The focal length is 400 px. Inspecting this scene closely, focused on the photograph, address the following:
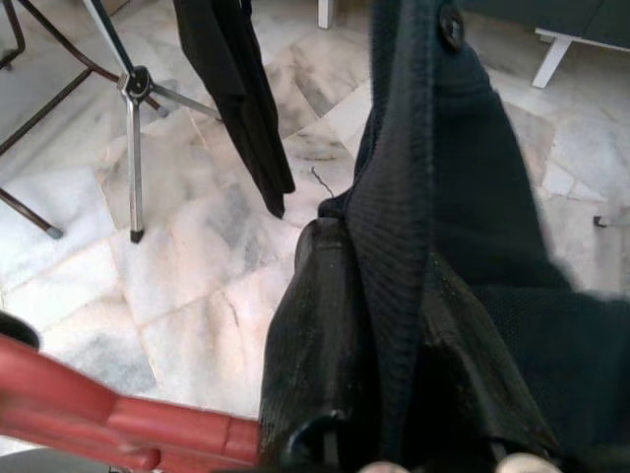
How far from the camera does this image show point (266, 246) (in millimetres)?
898

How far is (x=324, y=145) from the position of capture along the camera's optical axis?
40.38 inches

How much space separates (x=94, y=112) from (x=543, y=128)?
4.023ft

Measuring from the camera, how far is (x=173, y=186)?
0.974 m

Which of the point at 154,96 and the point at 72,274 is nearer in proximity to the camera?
the point at 72,274

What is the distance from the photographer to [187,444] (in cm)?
10.8

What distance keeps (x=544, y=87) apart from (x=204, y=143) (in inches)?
37.77

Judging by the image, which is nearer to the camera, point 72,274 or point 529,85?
point 72,274

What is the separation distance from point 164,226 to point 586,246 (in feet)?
3.174

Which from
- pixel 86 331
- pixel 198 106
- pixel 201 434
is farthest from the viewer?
pixel 198 106

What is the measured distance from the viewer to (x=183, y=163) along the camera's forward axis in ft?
3.299

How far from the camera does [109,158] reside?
3.345ft

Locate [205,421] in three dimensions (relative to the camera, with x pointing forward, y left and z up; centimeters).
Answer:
(11.1, 3.1, -5.4)

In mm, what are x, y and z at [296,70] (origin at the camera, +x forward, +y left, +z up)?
(1157, 54, 475)

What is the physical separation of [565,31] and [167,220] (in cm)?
102.1

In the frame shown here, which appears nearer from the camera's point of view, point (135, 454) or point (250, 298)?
point (135, 454)

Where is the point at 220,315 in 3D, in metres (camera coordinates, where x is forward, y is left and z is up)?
(0.835, 0.200, -0.177)

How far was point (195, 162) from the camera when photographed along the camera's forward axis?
1.006 metres

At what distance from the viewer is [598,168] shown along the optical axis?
0.978 metres

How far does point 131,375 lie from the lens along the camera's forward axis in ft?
2.555

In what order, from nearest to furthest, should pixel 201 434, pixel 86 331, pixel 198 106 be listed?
pixel 201 434, pixel 86 331, pixel 198 106

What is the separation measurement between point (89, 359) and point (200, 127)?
0.618 meters

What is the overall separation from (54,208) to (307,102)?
0.697 m
